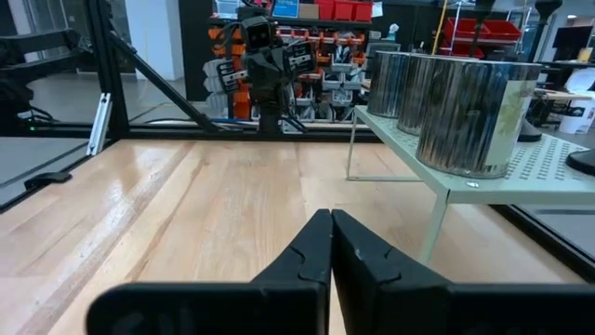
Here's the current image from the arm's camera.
* **the spot at pixel (494, 175) z-depth:** 24.0 cm
* **depth at the spot at pixel (175, 40):** 399.5 cm
* **camera depth of the spot at pixel (384, 180):** 55.9 cm
* **Euclidean distance the spot at pixel (494, 175) to the spot at pixel (116, 135):** 76.0 cm
* **depth order the spot at pixel (191, 209) vs the spot at pixel (420, 157) - farther:** the spot at pixel (191, 209)
* **distance the spot at pixel (191, 209) to the spot at pixel (420, 157):** 32.3 cm
